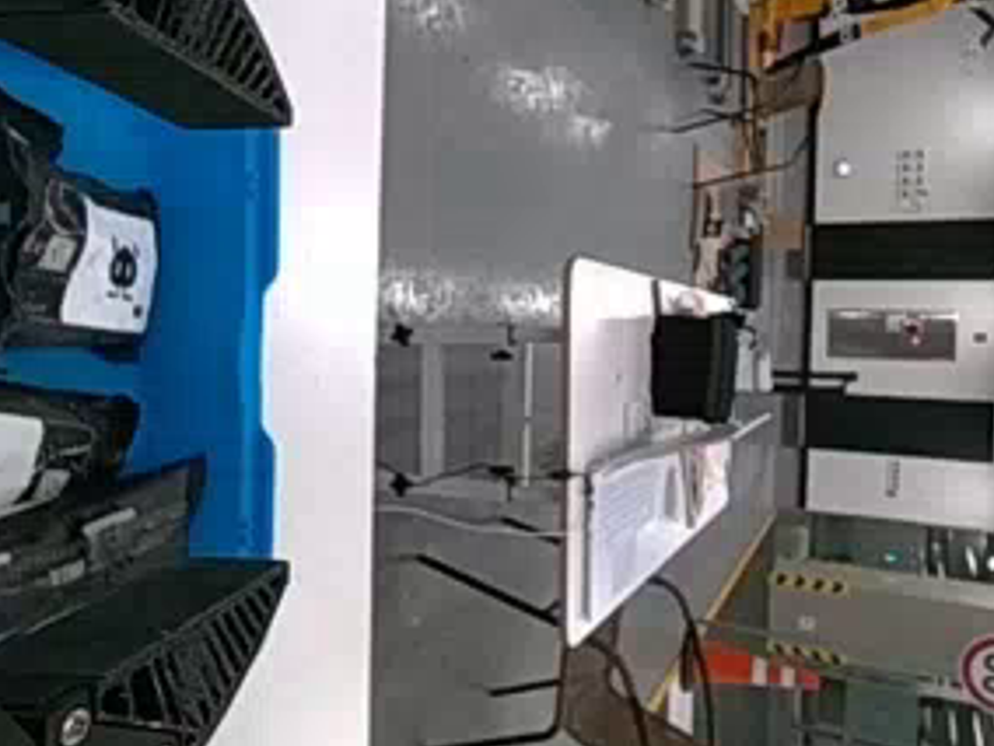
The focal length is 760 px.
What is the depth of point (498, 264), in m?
2.506
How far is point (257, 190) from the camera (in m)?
0.400
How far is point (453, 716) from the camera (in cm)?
223.6
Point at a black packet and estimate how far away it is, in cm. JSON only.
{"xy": [29, 443], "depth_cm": 32.6}
